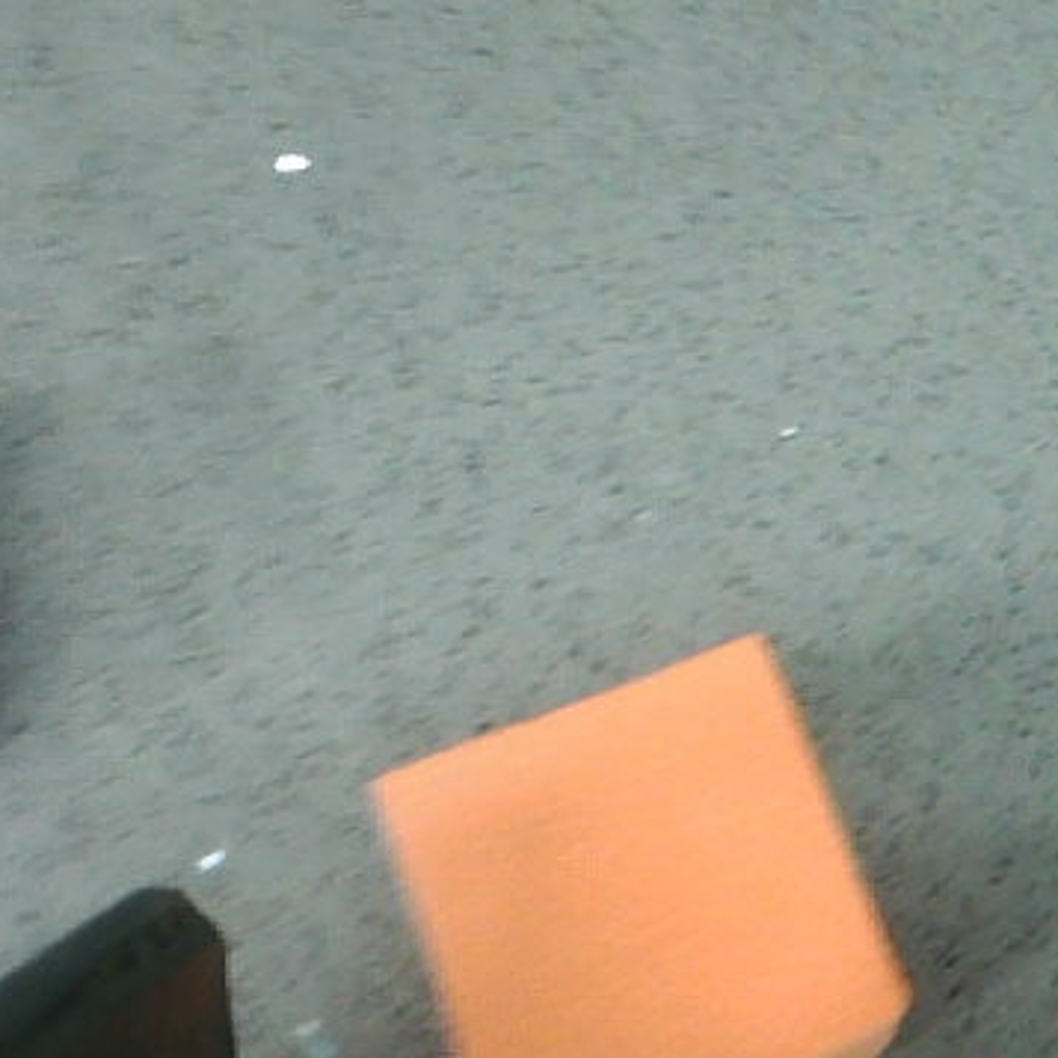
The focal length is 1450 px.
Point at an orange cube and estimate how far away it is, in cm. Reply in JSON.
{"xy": [662, 961], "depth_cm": 19.4}
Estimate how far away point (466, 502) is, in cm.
29.1
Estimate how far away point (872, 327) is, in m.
0.31
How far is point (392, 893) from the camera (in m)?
0.26
